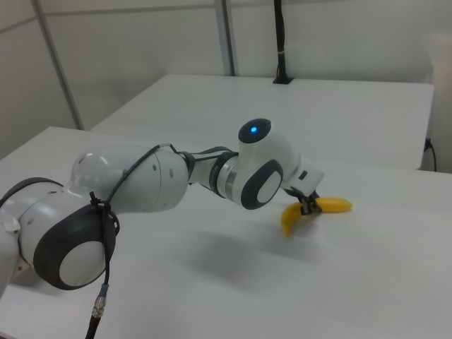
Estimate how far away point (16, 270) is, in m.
0.594
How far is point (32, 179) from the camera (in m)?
0.669
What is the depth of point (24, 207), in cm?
60.0
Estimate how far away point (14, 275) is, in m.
0.595
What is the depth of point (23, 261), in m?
0.598
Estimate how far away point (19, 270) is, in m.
0.597
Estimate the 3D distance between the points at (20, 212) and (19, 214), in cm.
0.3
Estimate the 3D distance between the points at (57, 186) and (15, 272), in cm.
13.4
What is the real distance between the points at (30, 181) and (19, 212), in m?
0.073
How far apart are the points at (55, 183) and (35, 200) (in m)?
0.069
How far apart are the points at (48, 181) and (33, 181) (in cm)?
2.2
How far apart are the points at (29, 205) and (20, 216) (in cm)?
1.9
